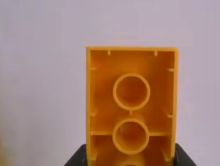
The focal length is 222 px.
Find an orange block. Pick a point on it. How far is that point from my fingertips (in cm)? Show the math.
Where the fingertips would meet: pixel (126, 157), depth: about 9.5 cm
Orange block: pixel (132, 69), depth: about 9.0 cm
Ahead = object depth - fingertip depth = 9.0 - 9.5 = -0.5 cm
Right of the fingertips: about 0.2 cm
Down from the fingertips: about -3.8 cm
Distance = sqrt(ahead^2 + right^2 + down^2) = sqrt((-0.5)^2 + 0.2^2 + (-3.8)^2) = 3.8 cm
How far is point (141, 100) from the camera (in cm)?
8.4
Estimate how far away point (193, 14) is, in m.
0.367
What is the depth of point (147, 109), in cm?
9.2
